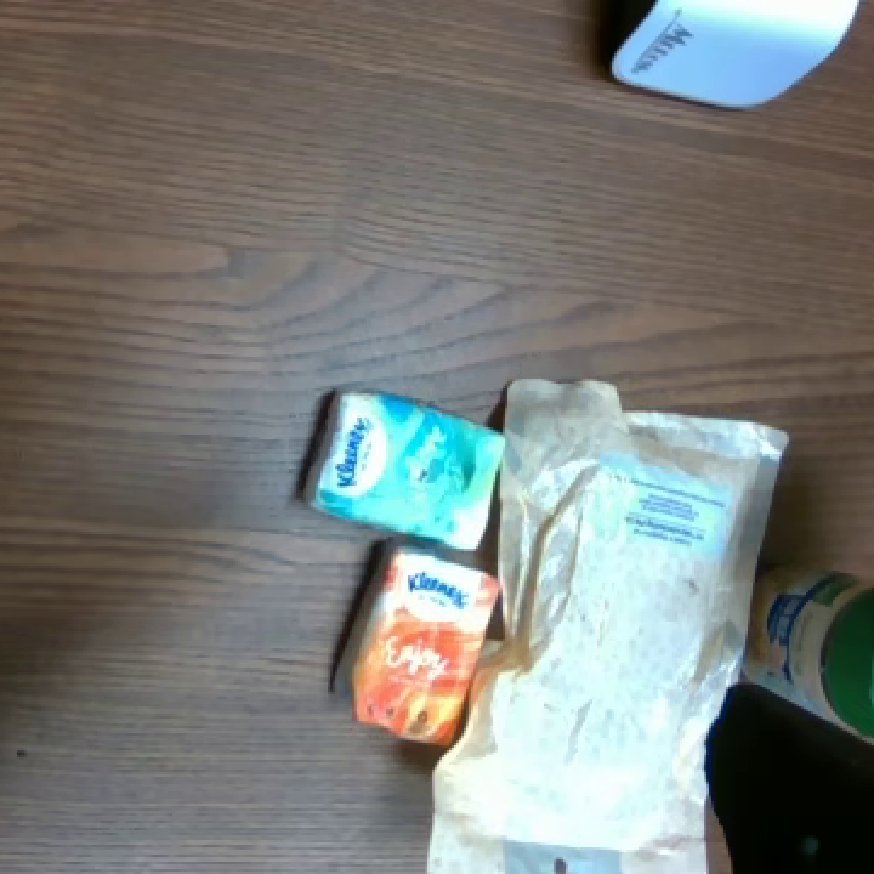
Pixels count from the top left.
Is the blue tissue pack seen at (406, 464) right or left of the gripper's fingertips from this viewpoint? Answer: right
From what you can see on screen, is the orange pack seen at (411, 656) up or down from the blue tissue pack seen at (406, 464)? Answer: down
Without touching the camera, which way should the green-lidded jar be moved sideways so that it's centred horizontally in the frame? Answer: left
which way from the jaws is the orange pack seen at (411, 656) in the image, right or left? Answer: right
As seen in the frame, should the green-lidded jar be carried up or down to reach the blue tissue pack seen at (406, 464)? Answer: up
